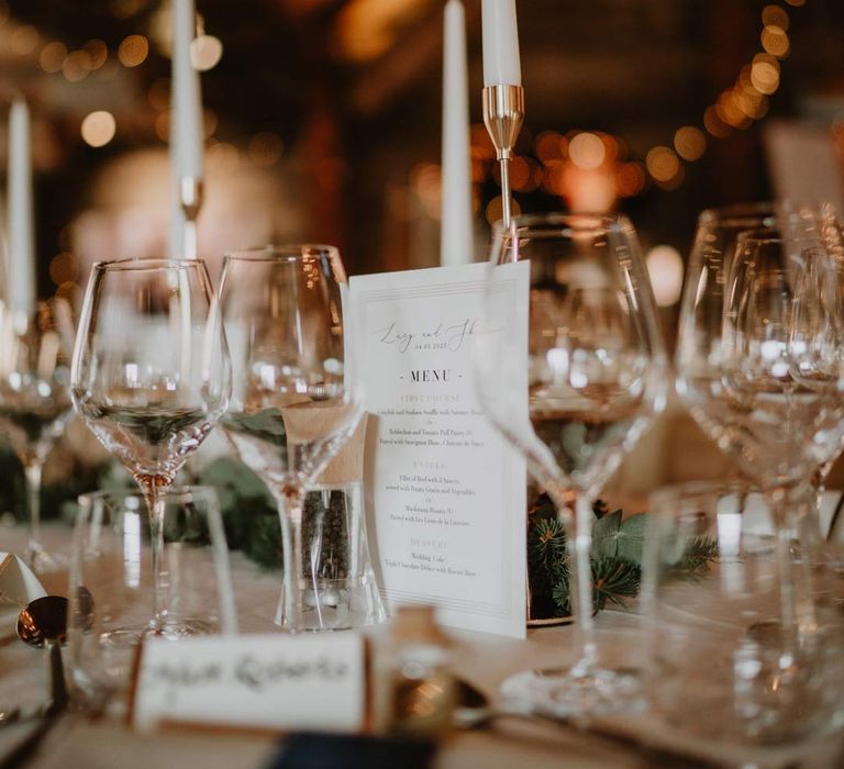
[request] Kindly provide the distance between the glass tumbler at (737, 623) and the pine sprig at (604, 558). Roughly is fine.
[reply] 11 centimeters
[request] In this picture, how far from the camera is the glass tumbler at (737, 623)? Roughly is fine.
[reply] 72 centimeters
[request] Is the menu card at (442, 447) more in the foreground than the white taper candle at (20, 211)?
[reply] Yep
[request] What's nearer the camera in this picture, the pine sprig at (604, 558) or the wine glass at (573, 402)?
[reply] The wine glass
[request] how far apart the white taper candle at (20, 211) and the wine glass at (573, 402)
Roughly is fine.
[reply] 60 centimeters
[request] i need the depth for the spot at pixel (742, 435)
Roughly is fine.
[reply] 75 centimeters
[request] Give the depth of the spot at pixel (639, 393) relative to the camera. Roughly is fine.
[reply] 69 centimeters
